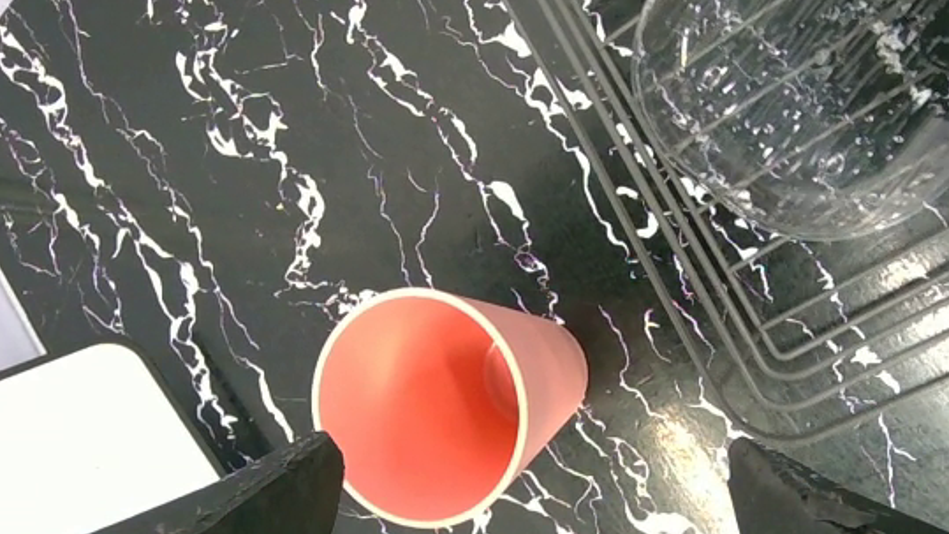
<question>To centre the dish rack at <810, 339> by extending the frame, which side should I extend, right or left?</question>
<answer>right</answer>
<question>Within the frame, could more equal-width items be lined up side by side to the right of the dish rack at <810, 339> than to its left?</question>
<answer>no</answer>
